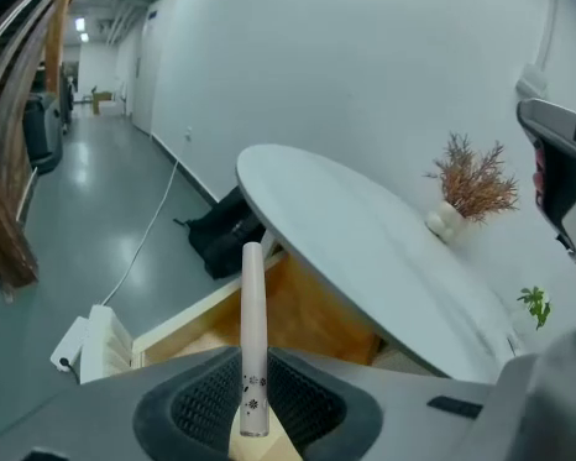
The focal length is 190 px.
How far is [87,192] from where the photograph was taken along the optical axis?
0.963 metres

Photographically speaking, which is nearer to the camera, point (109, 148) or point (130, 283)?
point (130, 283)

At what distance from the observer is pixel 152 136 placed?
199.8 centimetres

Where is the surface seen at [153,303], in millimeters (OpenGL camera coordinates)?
(-617, -332, -683)

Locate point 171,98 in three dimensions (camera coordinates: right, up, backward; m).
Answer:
(-1.124, 1.427, -1.521)

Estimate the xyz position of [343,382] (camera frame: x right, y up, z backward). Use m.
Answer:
(0.025, -0.061, -0.062)

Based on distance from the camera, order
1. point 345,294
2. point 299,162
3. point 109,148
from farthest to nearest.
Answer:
1. point 109,148
2. point 299,162
3. point 345,294

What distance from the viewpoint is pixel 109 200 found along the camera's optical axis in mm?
1005

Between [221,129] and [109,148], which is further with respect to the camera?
[109,148]

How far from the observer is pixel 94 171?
117.0cm

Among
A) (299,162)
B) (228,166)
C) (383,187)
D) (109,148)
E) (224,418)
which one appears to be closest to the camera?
(224,418)

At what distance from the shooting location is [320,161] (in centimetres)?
46.7

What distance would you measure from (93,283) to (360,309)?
3.651 feet

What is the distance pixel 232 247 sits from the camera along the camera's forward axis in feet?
2.987

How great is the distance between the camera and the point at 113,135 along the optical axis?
183.3 cm

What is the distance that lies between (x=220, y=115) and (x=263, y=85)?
1.346ft

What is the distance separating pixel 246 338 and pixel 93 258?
1158 millimetres

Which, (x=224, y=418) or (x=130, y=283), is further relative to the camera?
(x=130, y=283)

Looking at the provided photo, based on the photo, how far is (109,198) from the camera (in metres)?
1.021

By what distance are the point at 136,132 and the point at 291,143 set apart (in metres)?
2.771

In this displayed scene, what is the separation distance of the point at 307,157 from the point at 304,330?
1.212 feet

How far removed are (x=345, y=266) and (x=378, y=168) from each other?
635mm

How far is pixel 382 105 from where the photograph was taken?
59.4cm
